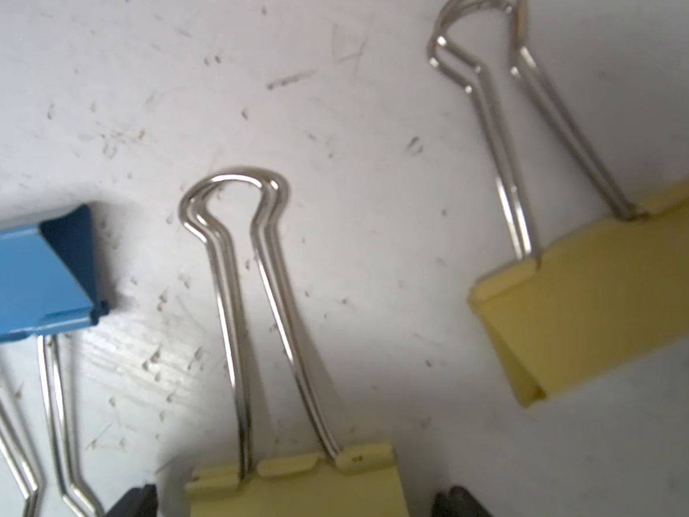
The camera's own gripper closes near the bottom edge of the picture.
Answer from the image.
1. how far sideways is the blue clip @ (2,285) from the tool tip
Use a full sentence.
The lateral move that lines the hand up with the blue clip @ (2,285) is 6.3 cm to the left.
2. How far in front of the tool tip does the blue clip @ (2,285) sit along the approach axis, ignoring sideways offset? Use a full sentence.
Only counting the approach direction, the blue clip @ (2,285) is forward of the fingertip plane by 1.1 cm.
